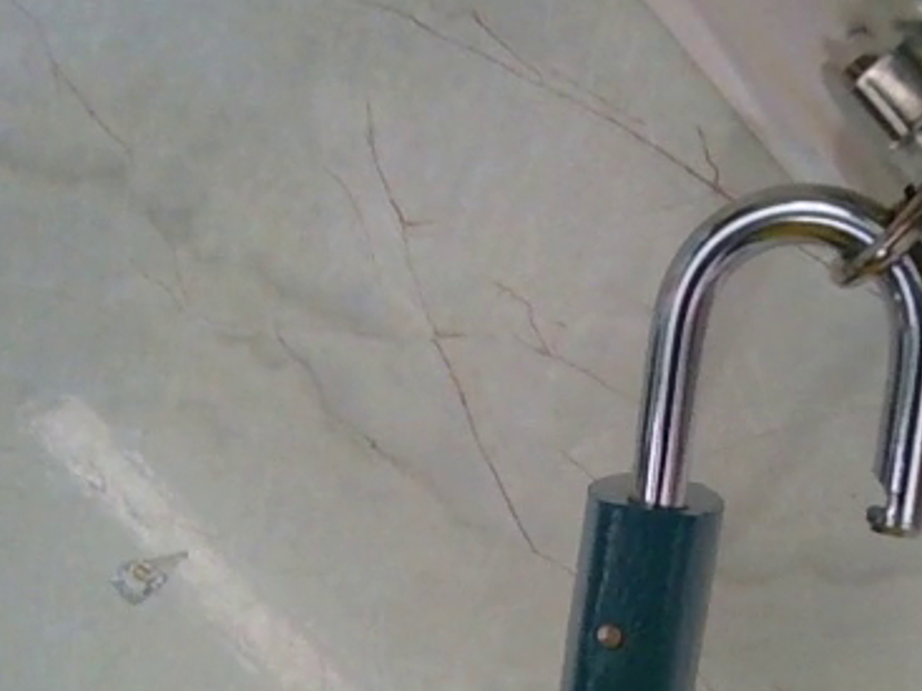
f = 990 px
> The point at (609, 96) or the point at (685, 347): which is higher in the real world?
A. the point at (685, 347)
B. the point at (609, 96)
A.
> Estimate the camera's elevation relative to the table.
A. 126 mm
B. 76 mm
A.
